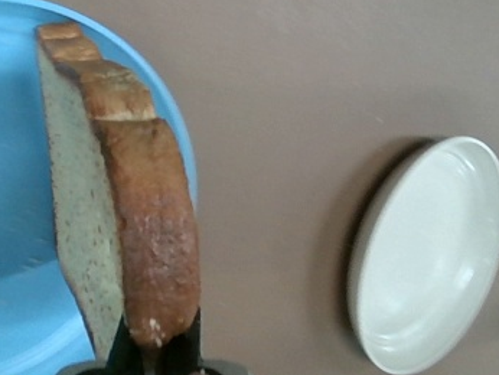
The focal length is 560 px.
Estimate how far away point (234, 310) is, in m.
0.36
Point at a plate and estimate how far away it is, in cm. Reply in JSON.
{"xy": [431, 231], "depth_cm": 47.4}
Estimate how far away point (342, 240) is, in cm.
41.3
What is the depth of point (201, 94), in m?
0.31
